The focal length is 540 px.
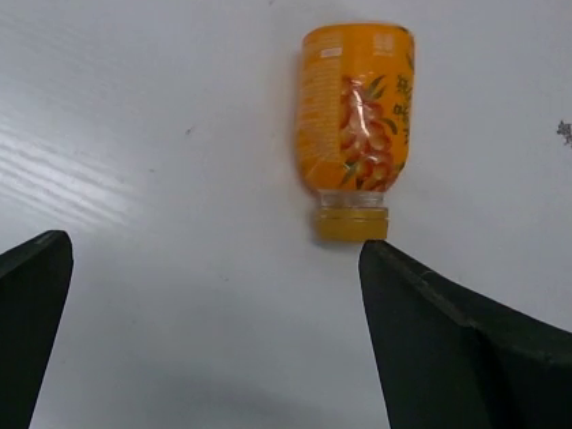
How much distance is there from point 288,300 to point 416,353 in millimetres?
214

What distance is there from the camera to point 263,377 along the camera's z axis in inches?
12.24

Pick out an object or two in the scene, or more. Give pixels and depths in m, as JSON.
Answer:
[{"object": "fallen orange bottle", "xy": [353, 123], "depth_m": 0.276}]

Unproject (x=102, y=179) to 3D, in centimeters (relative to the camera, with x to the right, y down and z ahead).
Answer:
(-10.0, -1.9, 28.3)

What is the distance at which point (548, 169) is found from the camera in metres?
0.392

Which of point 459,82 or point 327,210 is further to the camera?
point 459,82

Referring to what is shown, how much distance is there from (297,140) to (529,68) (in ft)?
0.646

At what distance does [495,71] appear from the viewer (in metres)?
0.380

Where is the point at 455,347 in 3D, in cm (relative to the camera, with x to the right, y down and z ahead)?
(2.7, 2.1, 8.9)

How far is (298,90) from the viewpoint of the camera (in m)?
0.303

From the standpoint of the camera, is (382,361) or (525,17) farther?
(525,17)

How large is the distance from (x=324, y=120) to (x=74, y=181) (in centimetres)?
13.8

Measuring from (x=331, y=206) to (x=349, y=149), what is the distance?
1.42 inches

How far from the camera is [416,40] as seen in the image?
35.8 centimetres

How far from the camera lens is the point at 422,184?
1.164 feet

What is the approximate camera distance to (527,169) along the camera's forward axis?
15.16 inches

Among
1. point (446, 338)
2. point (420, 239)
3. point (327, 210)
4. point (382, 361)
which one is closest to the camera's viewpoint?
point (446, 338)

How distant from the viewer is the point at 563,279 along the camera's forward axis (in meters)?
0.391
